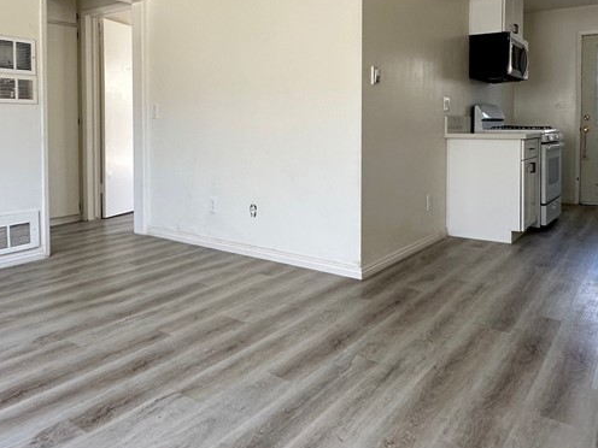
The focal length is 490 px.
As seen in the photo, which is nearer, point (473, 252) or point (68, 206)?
point (473, 252)

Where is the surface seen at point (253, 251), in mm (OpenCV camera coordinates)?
(-341, 167, 3789)

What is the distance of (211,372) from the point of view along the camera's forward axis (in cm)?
212

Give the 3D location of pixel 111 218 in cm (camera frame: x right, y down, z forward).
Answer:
(-204, -11, 540)

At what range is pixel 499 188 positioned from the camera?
4.07 m

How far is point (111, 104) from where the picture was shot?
5.15 metres

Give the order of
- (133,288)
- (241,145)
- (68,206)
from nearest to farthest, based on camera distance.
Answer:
(133,288)
(241,145)
(68,206)

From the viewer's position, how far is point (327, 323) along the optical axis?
258 cm

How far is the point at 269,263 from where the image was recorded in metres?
3.64

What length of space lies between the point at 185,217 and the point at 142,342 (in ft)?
6.40

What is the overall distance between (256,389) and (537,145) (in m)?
3.46

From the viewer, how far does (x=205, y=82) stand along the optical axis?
3808 mm

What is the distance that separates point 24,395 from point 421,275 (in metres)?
2.31

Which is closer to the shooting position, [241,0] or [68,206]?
[241,0]

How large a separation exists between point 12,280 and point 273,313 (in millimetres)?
1806

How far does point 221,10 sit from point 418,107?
1745 millimetres

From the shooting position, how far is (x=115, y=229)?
15.8 feet

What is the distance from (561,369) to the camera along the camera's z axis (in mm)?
2110

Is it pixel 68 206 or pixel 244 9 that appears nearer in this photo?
pixel 244 9

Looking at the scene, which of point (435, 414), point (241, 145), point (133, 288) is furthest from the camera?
point (241, 145)

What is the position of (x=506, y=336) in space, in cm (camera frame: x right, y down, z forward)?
(99, 50, 241)

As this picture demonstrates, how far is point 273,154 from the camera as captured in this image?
353 centimetres

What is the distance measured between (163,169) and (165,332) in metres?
2.13
